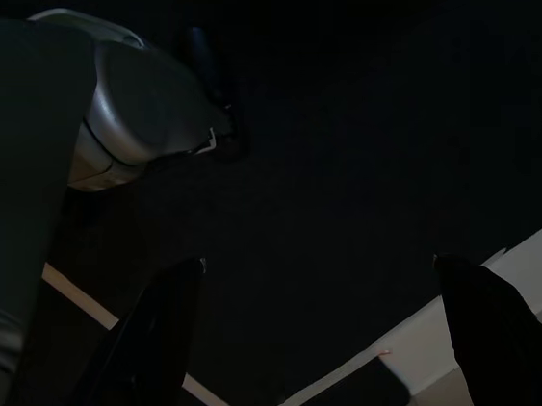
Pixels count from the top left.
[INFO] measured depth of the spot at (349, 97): 56.7 centimetres
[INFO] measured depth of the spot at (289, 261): 65.4 centimetres
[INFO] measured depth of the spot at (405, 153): 59.8 centimetres
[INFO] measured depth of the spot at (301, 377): 75.2 centimetres
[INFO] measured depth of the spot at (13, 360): 11.9 centimetres
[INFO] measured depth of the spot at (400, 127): 58.4 centimetres
